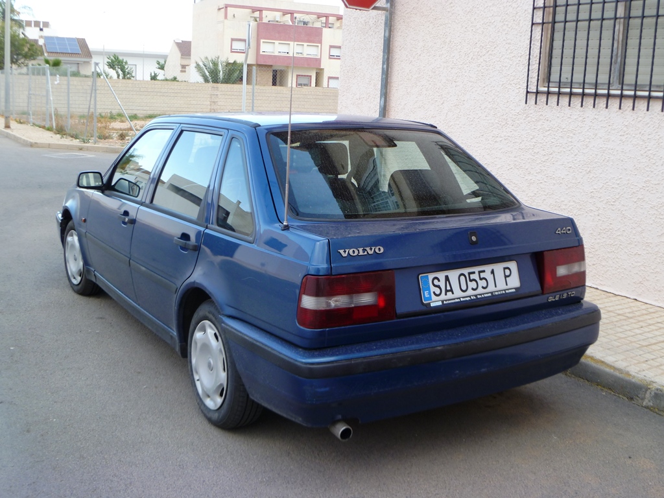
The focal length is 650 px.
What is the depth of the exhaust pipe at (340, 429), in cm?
236.7
